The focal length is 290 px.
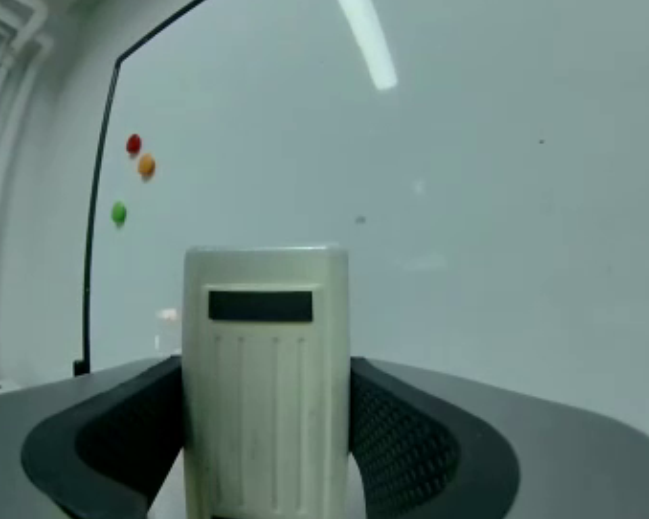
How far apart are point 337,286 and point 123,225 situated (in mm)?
379

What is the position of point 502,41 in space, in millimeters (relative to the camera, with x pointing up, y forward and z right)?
(174, 189, 158)

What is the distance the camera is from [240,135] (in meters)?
0.28

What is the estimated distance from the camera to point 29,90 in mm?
1019

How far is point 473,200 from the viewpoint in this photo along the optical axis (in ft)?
0.66

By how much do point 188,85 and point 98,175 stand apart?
230mm

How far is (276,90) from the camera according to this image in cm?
26.4

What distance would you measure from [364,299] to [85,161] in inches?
54.81

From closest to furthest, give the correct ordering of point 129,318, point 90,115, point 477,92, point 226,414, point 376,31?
point 226,414 < point 477,92 < point 376,31 < point 129,318 < point 90,115

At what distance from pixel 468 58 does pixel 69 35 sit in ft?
8.62

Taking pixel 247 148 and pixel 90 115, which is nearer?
pixel 247 148

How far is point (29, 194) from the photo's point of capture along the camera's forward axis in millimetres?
1143

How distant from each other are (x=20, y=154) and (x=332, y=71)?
6.579 feet

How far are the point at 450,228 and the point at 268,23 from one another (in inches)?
12.14

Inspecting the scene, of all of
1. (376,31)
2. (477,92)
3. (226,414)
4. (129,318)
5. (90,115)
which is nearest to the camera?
(226,414)

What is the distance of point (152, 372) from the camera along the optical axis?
0.08 meters

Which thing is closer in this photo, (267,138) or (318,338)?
(318,338)

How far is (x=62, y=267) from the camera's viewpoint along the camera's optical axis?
3.103ft

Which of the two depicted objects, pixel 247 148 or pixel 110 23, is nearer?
pixel 247 148

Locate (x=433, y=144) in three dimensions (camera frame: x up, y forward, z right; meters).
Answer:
(0.086, 0.210, 0.086)

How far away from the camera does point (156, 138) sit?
0.33 m

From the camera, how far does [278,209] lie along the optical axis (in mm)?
255

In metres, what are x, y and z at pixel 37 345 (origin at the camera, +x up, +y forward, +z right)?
(-0.472, 0.968, -1.325)
